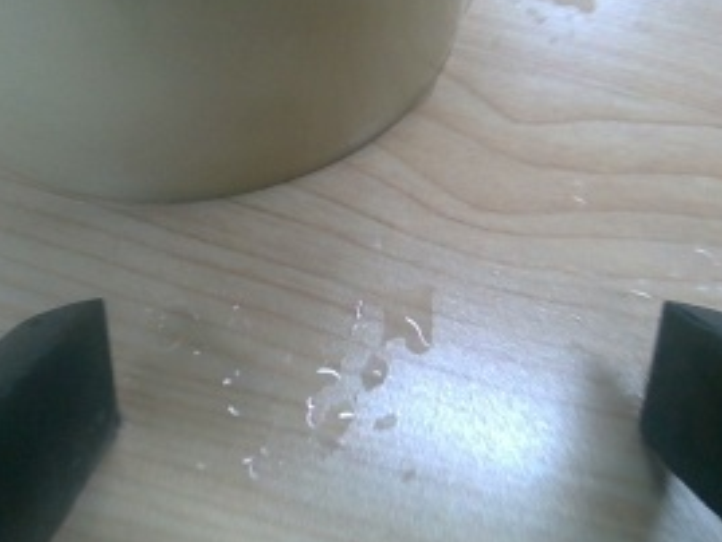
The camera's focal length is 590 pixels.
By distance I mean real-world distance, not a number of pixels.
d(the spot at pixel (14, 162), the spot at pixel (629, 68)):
5.7 inches
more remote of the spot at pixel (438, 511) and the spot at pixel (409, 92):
the spot at pixel (409, 92)
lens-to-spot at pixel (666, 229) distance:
5.1 inches
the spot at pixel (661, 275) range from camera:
4.9 inches
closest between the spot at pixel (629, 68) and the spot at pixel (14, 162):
the spot at pixel (14, 162)
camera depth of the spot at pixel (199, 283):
4.7 inches
